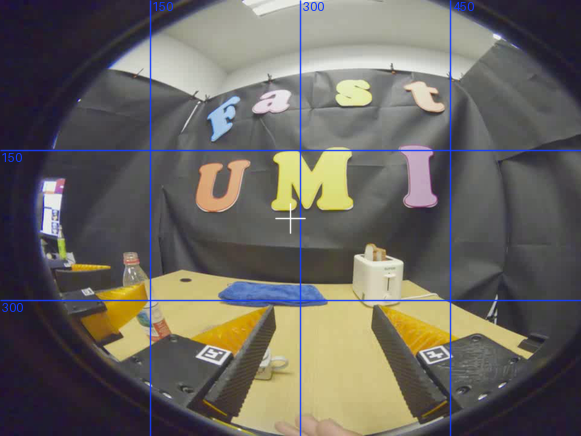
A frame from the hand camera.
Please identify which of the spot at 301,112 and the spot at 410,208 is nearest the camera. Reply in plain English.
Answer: The spot at 410,208 is in front.
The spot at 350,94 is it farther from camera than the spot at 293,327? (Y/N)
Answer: Y
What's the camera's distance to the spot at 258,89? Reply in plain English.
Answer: The depth is 41.4 in.
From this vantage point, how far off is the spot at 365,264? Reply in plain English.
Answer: Its depth is about 23.6 in.
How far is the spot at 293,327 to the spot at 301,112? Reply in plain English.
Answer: Looks like 42.4 in.
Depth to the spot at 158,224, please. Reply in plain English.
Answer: Maybe 36.2 in.
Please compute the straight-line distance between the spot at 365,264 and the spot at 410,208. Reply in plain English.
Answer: Looks like 13.8 in.
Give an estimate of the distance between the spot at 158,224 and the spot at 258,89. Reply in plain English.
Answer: Best guess: 43.1 in.
